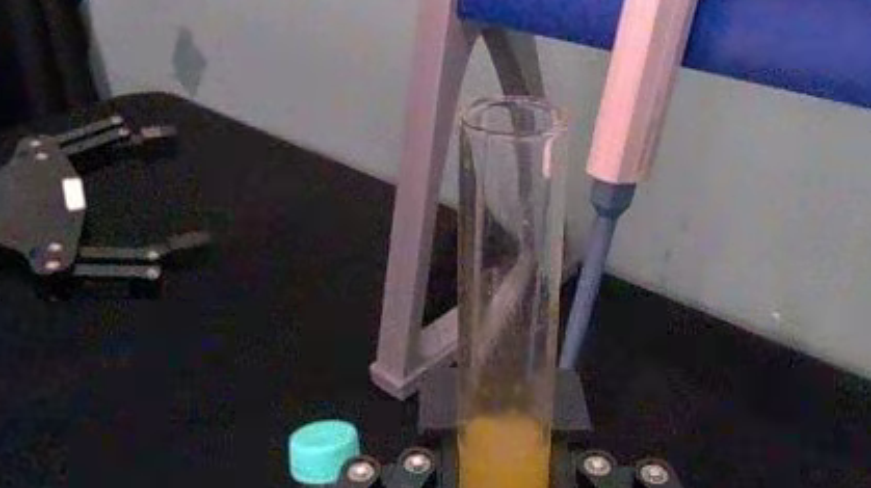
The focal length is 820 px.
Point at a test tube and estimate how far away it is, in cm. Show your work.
Pixel: (502, 383)
Edge pixels: (461, 328), (556, 330)
Apparent span = √((556 - 461)² + (330 - 328)²) = 95 px
Real span ≈ 1.5 cm
Distance from the camera = focal length × real span / apparent span = 820 × 1.5 / 95 = 12.9 cm
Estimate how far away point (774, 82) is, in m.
0.30
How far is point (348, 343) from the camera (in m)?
0.49
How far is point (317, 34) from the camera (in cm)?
69.2
